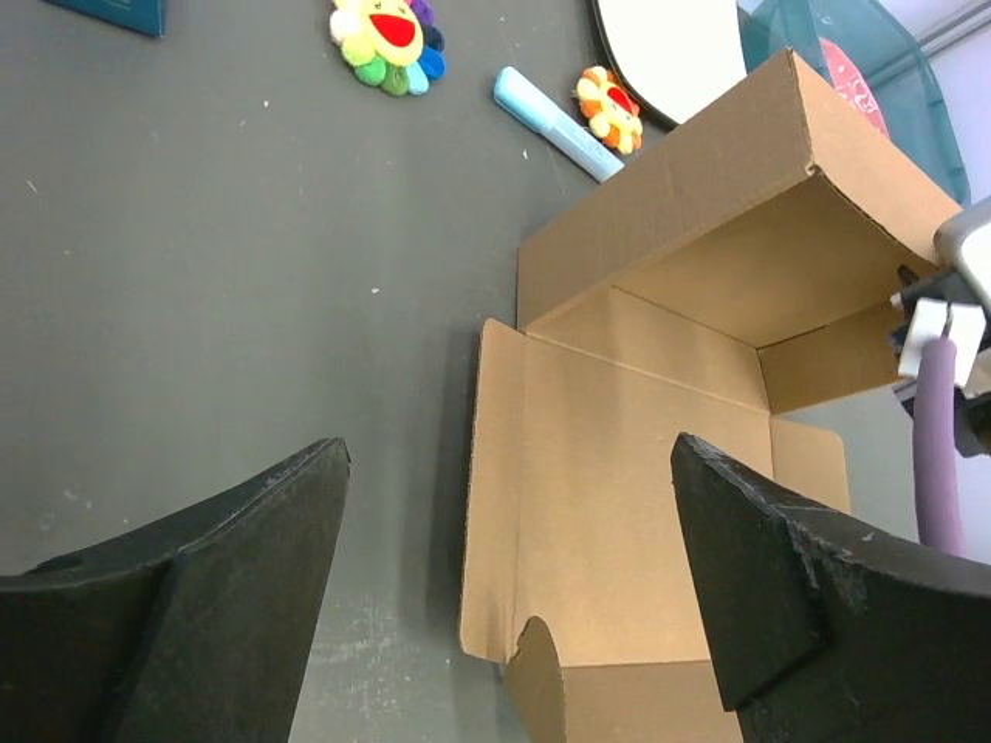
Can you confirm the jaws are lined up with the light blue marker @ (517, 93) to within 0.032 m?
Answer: Nope.
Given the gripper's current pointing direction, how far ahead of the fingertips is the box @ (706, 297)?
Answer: 9.2 in.
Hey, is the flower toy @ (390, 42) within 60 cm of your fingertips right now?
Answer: Yep.
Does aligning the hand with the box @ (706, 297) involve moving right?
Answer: Yep.
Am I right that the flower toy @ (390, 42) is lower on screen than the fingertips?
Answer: Nope.
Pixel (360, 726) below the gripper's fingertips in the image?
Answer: Yep.
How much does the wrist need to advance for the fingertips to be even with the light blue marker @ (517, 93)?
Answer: 12.0 in.
